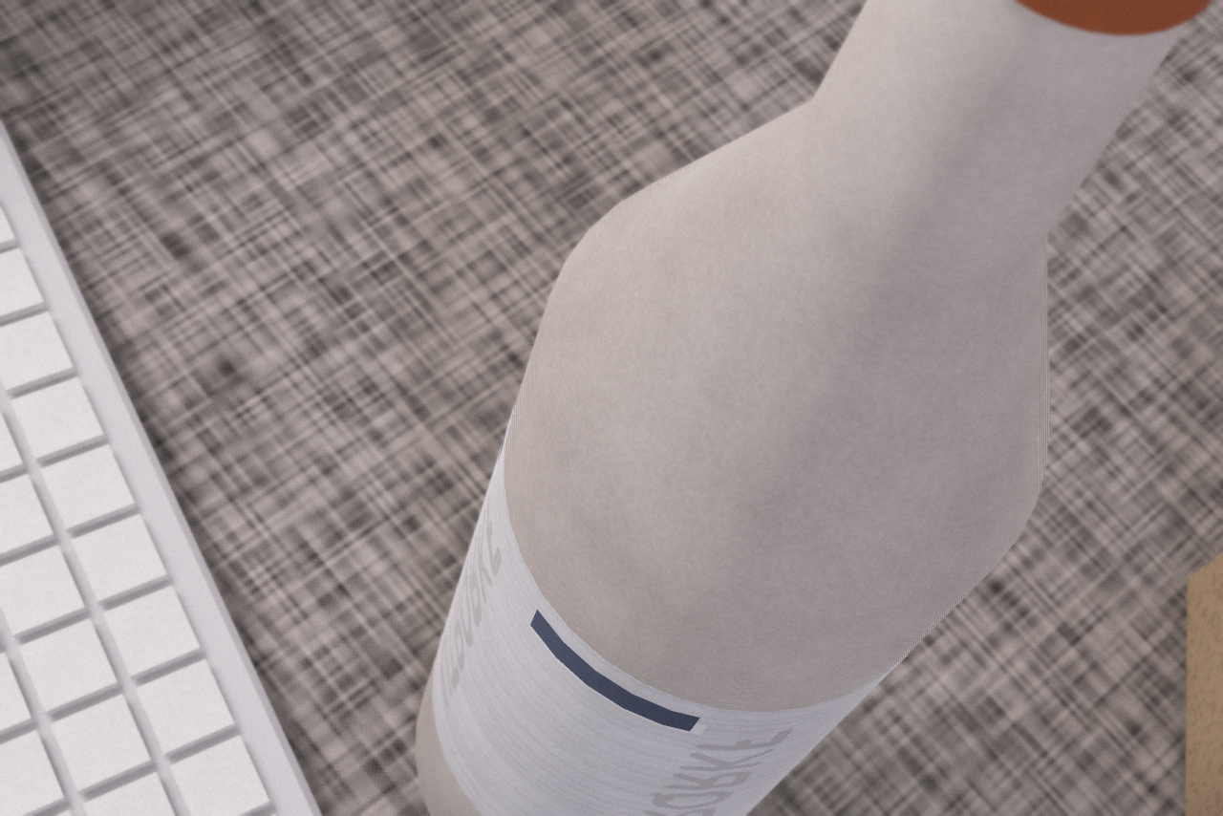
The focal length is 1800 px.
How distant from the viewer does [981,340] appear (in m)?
0.214

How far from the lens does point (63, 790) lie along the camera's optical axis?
0.381 metres

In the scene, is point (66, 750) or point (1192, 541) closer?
point (66, 750)

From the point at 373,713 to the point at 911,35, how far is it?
0.896 ft

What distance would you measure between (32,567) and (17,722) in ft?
0.117

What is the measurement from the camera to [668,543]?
0.238m

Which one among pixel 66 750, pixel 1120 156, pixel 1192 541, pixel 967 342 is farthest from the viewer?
pixel 1120 156

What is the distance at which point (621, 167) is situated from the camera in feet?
1.637

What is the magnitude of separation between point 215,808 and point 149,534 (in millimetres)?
66

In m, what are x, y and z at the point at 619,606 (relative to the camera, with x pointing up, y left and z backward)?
(-0.028, -0.001, -0.256)

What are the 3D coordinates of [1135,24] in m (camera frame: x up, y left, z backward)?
(0.035, -0.048, -0.166)

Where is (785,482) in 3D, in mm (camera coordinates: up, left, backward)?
(-9, -22, -226)

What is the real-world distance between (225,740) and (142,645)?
28mm

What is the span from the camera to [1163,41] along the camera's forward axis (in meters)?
0.173

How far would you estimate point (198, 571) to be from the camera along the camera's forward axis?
409 millimetres

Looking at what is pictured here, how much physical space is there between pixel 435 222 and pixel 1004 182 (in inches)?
12.04

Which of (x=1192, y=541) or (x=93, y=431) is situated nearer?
(x=93, y=431)

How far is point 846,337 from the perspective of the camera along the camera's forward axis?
212 mm

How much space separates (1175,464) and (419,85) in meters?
0.232

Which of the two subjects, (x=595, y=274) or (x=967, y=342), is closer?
(x=967, y=342)

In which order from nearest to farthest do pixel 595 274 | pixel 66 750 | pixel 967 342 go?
pixel 967 342
pixel 595 274
pixel 66 750

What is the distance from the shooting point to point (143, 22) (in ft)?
1.610

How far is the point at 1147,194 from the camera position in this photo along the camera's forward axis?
1.741 feet
